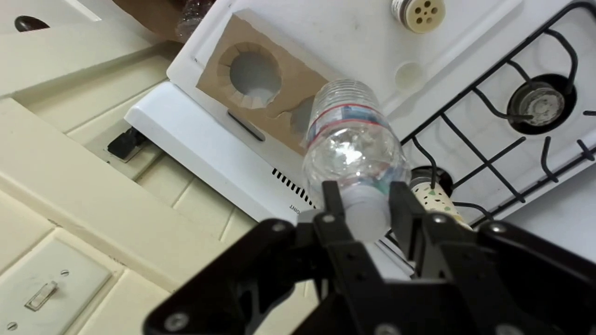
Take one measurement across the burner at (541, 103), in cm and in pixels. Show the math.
True span ≈ 8.3 cm
Edges: (529, 83), (555, 127)
Apparent span = √((555 - 529)² + (127 - 83)²) = 51 px
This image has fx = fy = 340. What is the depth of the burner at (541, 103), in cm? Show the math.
Distance from the camera = focal length · true span / apparent span = 340 · 8.3 / 51 = 55.3 cm
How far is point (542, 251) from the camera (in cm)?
10.7
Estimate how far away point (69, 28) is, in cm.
58.3
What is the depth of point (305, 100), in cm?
44.5
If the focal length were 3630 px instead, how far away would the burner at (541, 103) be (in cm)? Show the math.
Distance from the camera = focal length · true span / apparent span = 3630 · 8.3 / 51 = 590.8 cm
